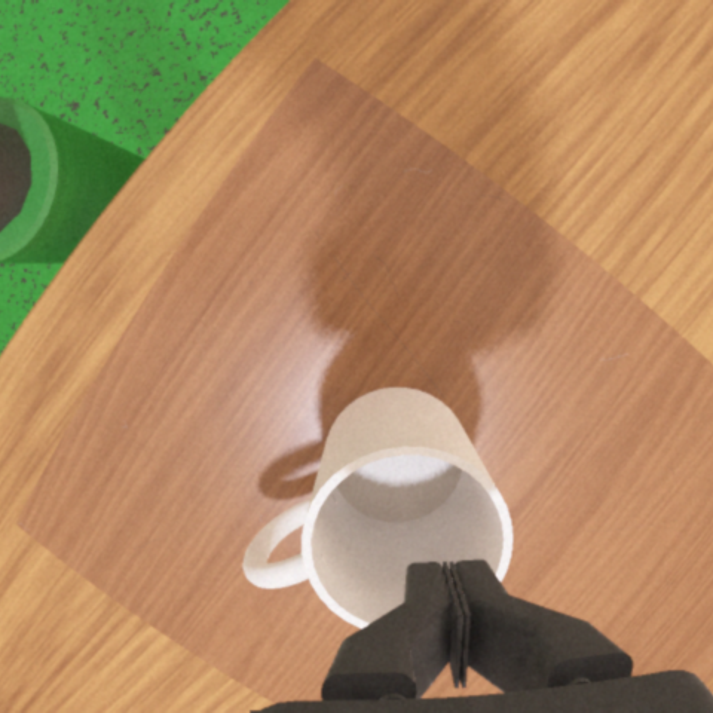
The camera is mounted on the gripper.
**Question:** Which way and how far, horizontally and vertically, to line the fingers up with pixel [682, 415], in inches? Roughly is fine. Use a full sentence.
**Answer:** Aligning the claw with pixel [682, 415] in the gripper frame takes 6 in to the right and 1 in up.

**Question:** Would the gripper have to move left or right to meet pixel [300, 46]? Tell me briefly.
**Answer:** To reach pixel [300, 46], the hand has to go left.

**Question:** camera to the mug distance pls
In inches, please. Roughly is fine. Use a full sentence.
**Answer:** In this image, the depth of the mug is roughly 13 in.

